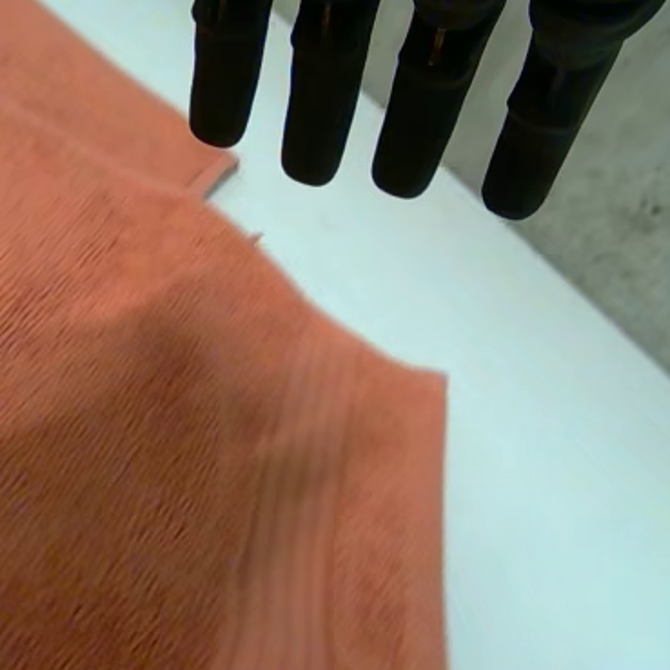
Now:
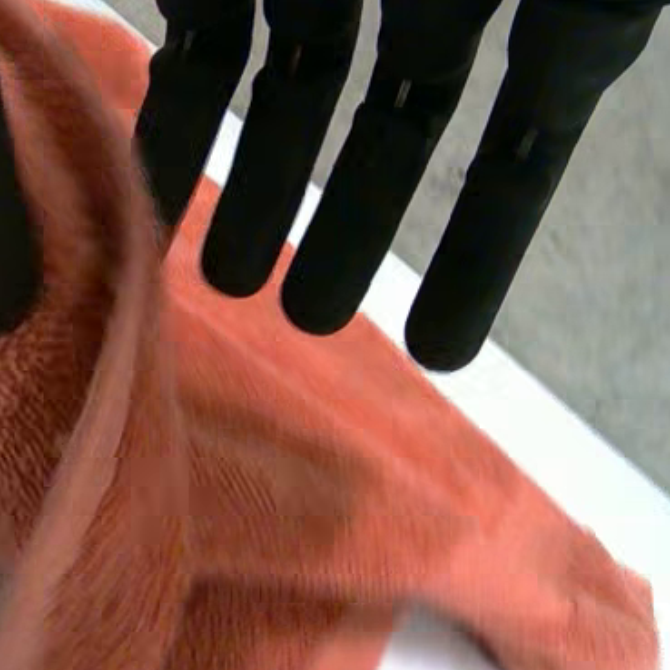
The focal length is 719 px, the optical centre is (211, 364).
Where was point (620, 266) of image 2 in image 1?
out of view
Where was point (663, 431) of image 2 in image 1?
out of view
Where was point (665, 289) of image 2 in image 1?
out of view
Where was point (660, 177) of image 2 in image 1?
out of view
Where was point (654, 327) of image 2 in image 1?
out of view
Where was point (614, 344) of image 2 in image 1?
out of view
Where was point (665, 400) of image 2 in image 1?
out of view
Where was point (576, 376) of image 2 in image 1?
out of view
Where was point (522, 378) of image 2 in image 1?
out of view
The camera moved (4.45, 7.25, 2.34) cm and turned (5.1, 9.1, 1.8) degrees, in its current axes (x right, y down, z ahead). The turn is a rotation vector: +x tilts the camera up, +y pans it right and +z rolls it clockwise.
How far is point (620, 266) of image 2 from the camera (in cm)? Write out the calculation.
Match in image 1: out of view, so can't triangulate
Depth by eye ≈ 49.8 cm
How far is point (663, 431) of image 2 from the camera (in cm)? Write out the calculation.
Match in image 1: out of view, so can't triangulate
Depth by eye ≈ 50.5 cm
